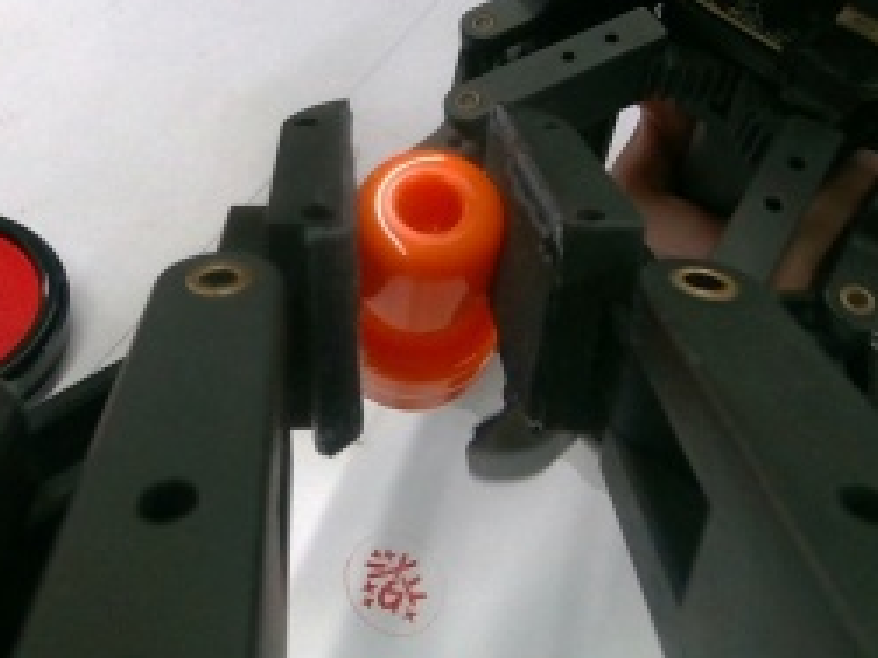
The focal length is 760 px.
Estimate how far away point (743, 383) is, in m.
0.060
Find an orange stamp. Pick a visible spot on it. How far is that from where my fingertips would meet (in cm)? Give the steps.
Where the fingertips would meet: pixel (401, 208), depth ≈ 10.8 cm
Orange stamp: pixel (428, 281), depth ≈ 9.3 cm
Forward = object depth - fingertip depth = 9.3 - 10.8 = -1.5 cm
Right of the fingertips ≈ 0.3 cm
Down from the fingertips ≈ 1.0 cm
Straight-line distance = √(forward² + right² + down²) = √((-1.5)² + 0.3² + 1.0²) = 1.8 cm
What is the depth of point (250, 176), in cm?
26.4
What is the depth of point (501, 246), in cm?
9.6
